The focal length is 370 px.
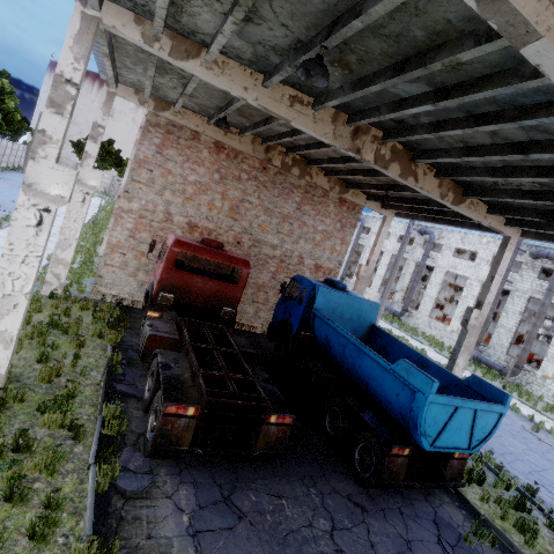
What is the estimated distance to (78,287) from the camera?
1545cm

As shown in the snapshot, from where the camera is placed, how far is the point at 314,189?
57.2 ft

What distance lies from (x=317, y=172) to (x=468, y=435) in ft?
39.1

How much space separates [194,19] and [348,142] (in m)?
4.31

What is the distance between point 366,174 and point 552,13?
1061 centimetres

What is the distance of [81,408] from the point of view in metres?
8.55

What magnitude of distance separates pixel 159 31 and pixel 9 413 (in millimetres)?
7827

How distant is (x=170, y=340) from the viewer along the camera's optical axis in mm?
10211

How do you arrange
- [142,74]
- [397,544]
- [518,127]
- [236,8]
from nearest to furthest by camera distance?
1. [236,8]
2. [518,127]
3. [397,544]
4. [142,74]

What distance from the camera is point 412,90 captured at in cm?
661

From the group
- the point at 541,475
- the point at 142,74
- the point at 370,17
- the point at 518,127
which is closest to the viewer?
the point at 370,17

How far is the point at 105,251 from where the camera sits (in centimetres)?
1516

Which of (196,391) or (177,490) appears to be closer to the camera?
(177,490)

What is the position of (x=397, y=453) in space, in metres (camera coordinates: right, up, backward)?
(2.77, -4.03, -8.34)

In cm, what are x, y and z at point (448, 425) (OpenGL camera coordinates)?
(386, -332, -810)

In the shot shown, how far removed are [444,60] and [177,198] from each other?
1250 centimetres

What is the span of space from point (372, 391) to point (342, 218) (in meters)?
10.5

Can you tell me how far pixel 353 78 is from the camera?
6.88 meters

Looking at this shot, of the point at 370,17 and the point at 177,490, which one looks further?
the point at 177,490

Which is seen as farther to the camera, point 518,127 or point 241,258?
point 241,258

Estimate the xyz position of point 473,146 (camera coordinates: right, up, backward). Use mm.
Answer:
(4466, 2964, -7969)

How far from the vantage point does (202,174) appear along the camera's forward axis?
1563 cm

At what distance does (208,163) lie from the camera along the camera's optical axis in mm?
15596
